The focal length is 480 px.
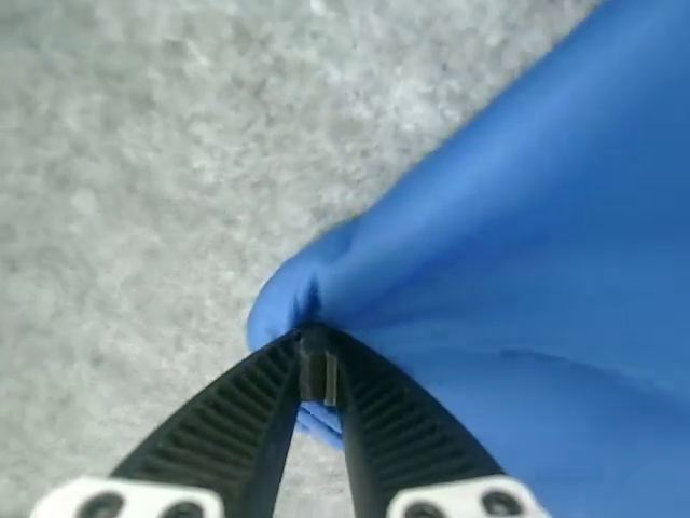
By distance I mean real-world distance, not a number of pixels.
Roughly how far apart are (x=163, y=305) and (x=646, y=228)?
0.122 metres

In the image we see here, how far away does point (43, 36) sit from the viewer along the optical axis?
9.8cm

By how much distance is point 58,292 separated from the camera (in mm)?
136

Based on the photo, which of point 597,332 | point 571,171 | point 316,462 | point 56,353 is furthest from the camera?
point 316,462

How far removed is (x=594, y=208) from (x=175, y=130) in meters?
0.093

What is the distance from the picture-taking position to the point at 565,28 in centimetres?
9.2

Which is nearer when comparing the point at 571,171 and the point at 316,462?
the point at 571,171

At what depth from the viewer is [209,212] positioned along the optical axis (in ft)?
0.390

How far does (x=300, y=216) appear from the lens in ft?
0.389

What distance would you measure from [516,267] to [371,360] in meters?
0.040

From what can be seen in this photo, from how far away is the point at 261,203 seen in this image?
0.383 ft

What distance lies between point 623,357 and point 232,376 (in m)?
0.097

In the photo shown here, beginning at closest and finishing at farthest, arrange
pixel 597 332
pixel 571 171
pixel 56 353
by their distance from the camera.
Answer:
pixel 571 171
pixel 597 332
pixel 56 353

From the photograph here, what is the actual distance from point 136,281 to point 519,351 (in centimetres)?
10.3

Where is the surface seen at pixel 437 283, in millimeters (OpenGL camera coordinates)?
(19, -6, -117)

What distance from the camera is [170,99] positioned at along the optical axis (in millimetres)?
104

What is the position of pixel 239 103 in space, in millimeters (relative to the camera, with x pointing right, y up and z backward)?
(-25, 33, -104)

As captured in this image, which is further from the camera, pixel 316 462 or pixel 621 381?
pixel 316 462

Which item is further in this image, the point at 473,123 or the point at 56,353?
the point at 56,353

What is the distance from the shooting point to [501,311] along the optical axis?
12.0cm

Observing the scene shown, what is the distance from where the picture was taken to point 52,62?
0.331 feet

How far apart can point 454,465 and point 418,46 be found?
78 mm

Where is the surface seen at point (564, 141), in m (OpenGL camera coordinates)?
(0.041, 0.023, -0.096)
